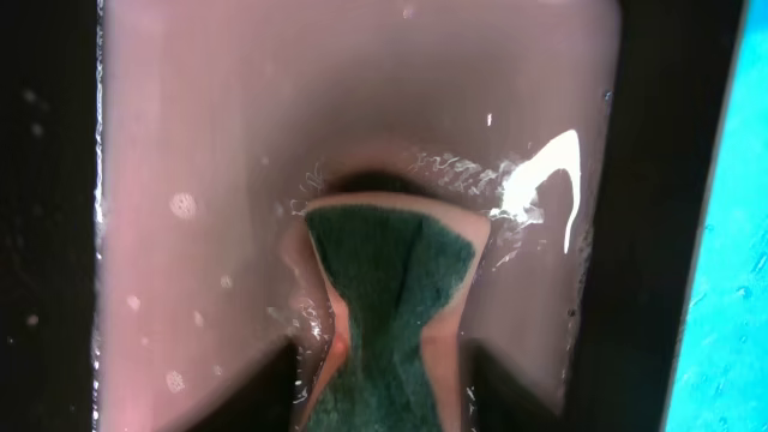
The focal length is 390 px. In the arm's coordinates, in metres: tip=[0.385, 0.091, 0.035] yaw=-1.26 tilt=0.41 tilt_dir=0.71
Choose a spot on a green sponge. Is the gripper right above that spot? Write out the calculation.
Green sponge: pixel (390, 270)
Going straight down, the gripper lands at: (381, 355)
Gap right in the image ≈ 0.003 m
Gap up in the image ≈ 0.021 m
Image right, in the arm's axes = (cos(yaw), sin(yaw)) = (cos(-1.26), sin(-1.26)) = (0.306, -0.952)
Image up, in the arm's axes = (-sin(yaw), cos(yaw)) = (0.952, 0.306)
Move = gap right × image right + gap up × image up = 0.003 × (0.306, -0.952) + 0.021 × (0.952, 0.306) = (0.021, 0.004) m
Target = tip + move = (0.385, 0.091) + (0.021, 0.004) = (0.406, 0.095) m
Length of the move = √(0.021² + 0.004²) = 0.021 m
Lined up (within 0.02 m)? 0.021 ≥ 0.02, so no
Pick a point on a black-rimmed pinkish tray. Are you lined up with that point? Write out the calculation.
Black-rimmed pinkish tray: pixel (193, 144)
Going straight down, the gripper lands at: (381, 355)
Gap right in the image ≈ -0.075 m
Gap up in the image ≈ 0.055 m
Image right, in the arm's axes = (cos(yaw), sin(yaw)) = (cos(-1.26), sin(-1.26)) = (0.306, -0.952)
Image up, in the arm's axes = (-sin(yaw), cos(yaw)) = (0.952, 0.306)
Move = gap right × image right + gap up × image up = -0.075 × (0.306, -0.952) + 0.055 × (0.952, 0.306) = (0.029, 0.088) m
Target = tip + move = (0.385, 0.091) + (0.029, 0.088) = (0.414, 0.179) m
Length of the move = √(0.029² + 0.088²) = 0.093 m
Lined up (within 0.02 m)? 0.093 ≥ 0.02, so no
